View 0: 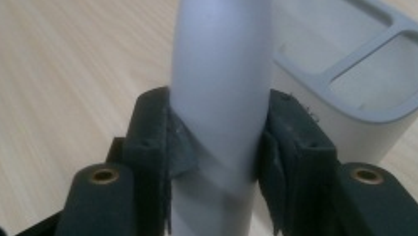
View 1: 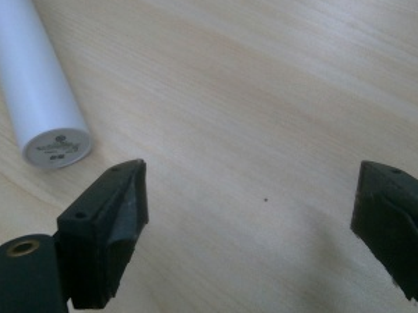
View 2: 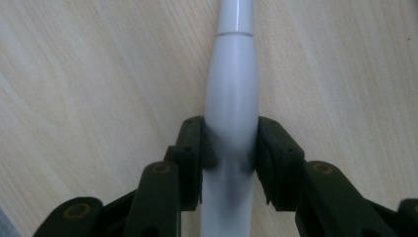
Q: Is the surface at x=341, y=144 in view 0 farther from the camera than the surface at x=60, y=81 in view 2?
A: Yes.
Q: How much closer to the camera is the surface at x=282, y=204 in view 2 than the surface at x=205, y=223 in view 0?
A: 23 millimetres.
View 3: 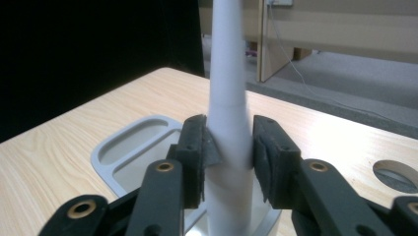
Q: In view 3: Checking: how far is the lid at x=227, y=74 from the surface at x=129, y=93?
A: About 459 millimetres.
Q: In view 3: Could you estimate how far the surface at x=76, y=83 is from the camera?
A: About 860 millimetres.
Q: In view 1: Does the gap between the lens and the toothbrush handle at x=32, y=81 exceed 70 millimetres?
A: Yes.
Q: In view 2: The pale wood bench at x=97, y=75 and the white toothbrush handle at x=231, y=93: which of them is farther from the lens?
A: The pale wood bench.
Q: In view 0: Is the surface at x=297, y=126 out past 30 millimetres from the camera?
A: Yes.
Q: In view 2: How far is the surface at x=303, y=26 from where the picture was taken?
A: About 102 millimetres.
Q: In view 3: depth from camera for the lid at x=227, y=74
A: About 83 millimetres.
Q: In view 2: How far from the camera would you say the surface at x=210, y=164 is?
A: About 87 millimetres.
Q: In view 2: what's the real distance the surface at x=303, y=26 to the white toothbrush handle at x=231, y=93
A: About 55 millimetres.
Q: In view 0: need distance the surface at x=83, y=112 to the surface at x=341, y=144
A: About 213 millimetres.
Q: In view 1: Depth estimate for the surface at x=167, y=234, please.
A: About 119 millimetres.
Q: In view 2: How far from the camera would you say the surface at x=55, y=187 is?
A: About 126 millimetres.
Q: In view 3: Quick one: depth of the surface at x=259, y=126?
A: About 94 millimetres.
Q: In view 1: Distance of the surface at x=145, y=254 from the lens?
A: About 116 millimetres.
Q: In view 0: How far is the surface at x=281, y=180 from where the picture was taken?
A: About 82 millimetres.
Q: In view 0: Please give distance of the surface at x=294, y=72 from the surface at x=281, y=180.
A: About 109 millimetres.
